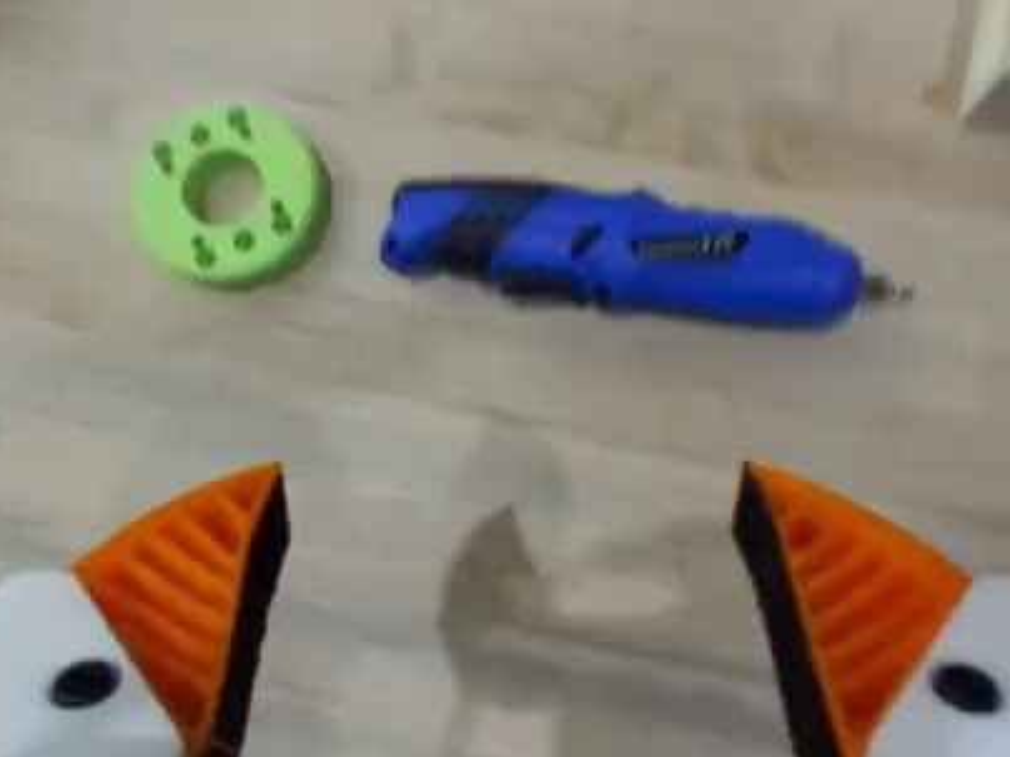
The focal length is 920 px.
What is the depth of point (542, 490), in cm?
41.1
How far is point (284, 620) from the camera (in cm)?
41.4
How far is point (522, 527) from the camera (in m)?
0.41
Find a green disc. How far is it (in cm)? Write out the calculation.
Position in the image: (236, 251)
Opposite edges: (134, 196), (327, 196)
Apparent span = 327 - 134 = 193 px
Real span ≈ 9.0 cm
Depth = focal length * real span / apparent span = 920 * 9.0 / 193 = 42.9 cm
